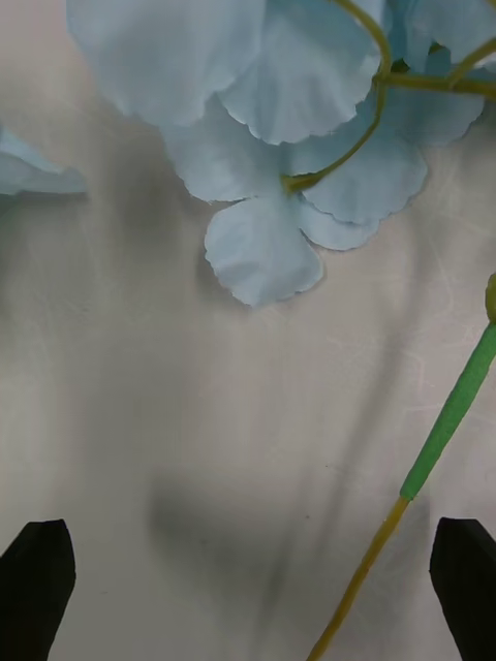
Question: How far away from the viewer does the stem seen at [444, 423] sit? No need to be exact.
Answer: Approximately 8 centimetres.

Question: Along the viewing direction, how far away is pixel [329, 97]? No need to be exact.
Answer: Approximately 7 centimetres.

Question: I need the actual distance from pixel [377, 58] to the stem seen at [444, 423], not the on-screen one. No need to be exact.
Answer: Approximately 7 centimetres.

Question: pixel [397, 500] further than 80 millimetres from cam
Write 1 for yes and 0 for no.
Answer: 1

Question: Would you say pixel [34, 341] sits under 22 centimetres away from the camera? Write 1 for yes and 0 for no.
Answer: 1

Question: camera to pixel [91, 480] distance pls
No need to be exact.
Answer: Approximately 13 centimetres.

